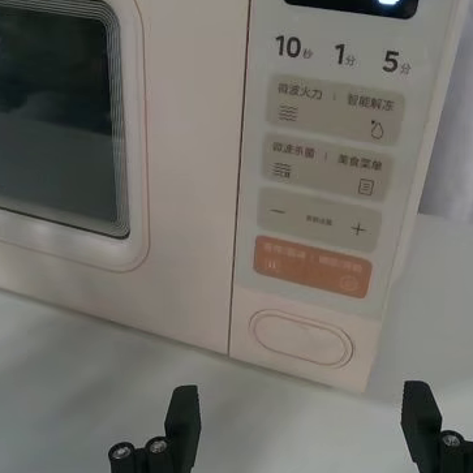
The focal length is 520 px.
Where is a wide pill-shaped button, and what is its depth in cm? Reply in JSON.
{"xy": [304, 338], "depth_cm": 27.3}
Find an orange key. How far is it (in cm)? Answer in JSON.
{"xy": [312, 267], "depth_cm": 25.2}
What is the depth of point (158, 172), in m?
0.256
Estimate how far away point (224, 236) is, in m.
0.260
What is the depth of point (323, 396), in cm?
29.9
